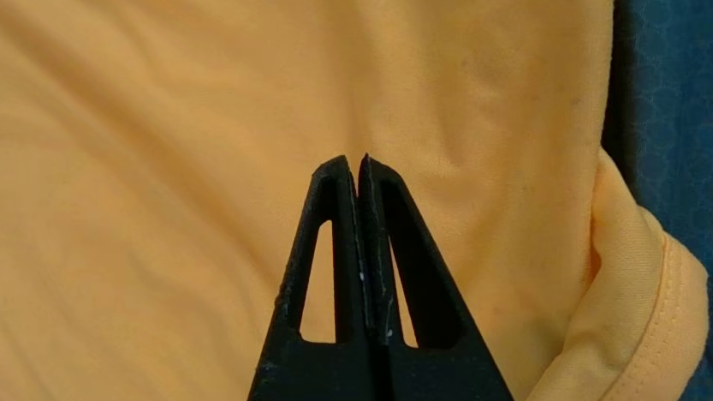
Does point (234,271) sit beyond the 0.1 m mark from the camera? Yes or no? Yes
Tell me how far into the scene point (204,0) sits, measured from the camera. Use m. ~0.200 m
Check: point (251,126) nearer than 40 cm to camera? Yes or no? Yes
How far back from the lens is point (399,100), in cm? ~17.8 cm
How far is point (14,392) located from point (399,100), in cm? ~20.5 cm
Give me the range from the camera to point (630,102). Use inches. ~6.6 in
